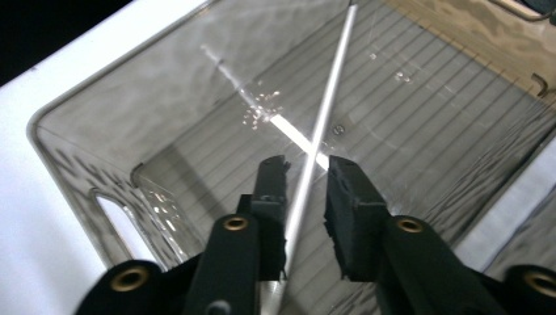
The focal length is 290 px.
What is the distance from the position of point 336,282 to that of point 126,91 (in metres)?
0.156

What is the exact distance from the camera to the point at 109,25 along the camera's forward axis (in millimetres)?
254

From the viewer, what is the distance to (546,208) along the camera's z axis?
165 millimetres

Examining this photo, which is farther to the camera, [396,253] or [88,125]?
[88,125]

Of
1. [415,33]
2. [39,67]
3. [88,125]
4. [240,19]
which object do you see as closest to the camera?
[88,125]

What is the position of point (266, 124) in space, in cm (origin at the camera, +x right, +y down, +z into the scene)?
(-0.8, -2.4, 20.2)

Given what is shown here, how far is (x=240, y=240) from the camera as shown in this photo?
0.063 meters

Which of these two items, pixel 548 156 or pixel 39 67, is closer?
pixel 548 156

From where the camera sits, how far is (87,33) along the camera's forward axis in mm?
254

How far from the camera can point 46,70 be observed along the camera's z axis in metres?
0.242

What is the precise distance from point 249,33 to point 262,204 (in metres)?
0.144

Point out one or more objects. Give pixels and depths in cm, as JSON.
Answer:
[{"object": "white chopstick", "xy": [331, 79], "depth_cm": 21.1}]

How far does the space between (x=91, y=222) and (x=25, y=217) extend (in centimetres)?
13.6

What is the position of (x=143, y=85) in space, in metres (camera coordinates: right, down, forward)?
(-0.074, -0.040, 0.157)

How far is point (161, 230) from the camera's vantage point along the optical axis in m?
0.183

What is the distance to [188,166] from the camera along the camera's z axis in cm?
19.7

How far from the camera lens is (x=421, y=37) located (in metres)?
0.217

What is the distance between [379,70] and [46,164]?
0.206 m
